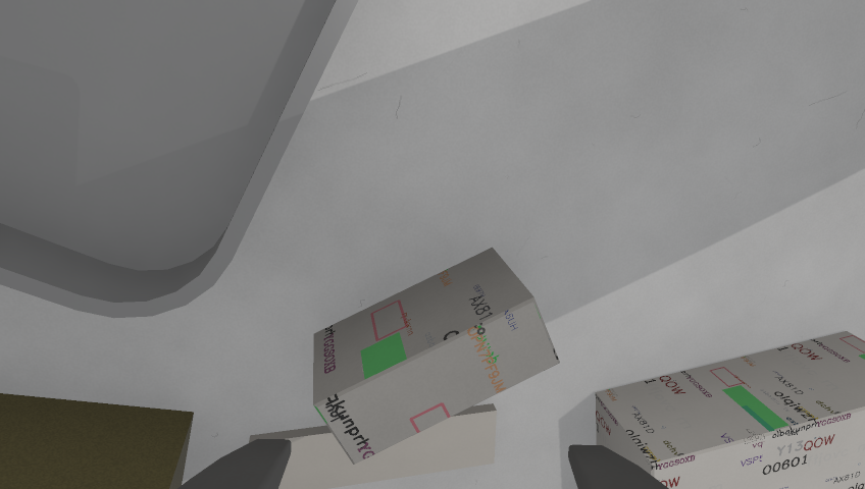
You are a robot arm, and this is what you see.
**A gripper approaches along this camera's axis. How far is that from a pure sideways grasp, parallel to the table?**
about 66°

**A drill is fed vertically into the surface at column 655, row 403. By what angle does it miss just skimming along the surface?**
about 0°

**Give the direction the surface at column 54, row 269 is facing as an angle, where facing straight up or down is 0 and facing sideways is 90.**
about 90°

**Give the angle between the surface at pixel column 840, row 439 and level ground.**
about 0°

